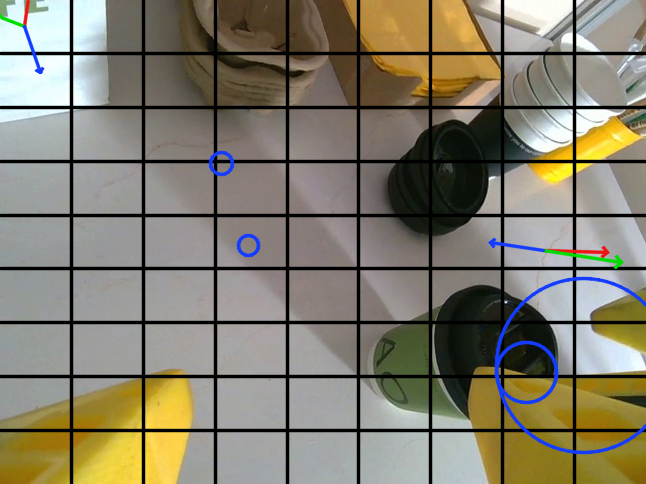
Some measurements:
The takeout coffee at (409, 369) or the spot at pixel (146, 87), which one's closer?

The takeout coffee at (409, 369)

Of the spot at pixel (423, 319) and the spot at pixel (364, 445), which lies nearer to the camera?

The spot at pixel (423, 319)

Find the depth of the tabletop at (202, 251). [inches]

12in

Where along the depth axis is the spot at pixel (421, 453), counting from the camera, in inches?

13in

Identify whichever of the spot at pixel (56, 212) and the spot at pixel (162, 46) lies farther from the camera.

The spot at pixel (162, 46)

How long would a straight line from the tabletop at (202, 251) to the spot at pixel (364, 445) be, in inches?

8in

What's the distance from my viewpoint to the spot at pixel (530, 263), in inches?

18in

